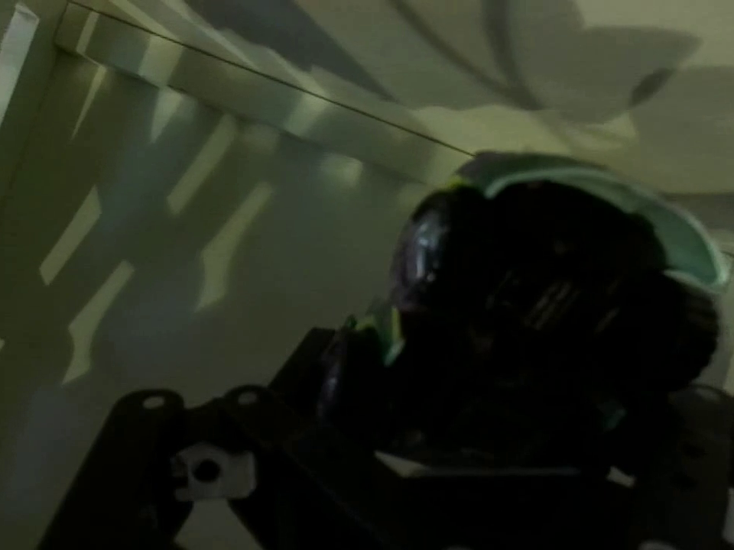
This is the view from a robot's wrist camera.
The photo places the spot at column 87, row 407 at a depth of 279 mm.
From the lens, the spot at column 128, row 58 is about 276 mm away.
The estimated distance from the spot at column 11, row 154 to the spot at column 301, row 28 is 160 mm.
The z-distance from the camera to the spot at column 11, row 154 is 266 mm.
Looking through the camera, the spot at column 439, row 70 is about 223 mm away.
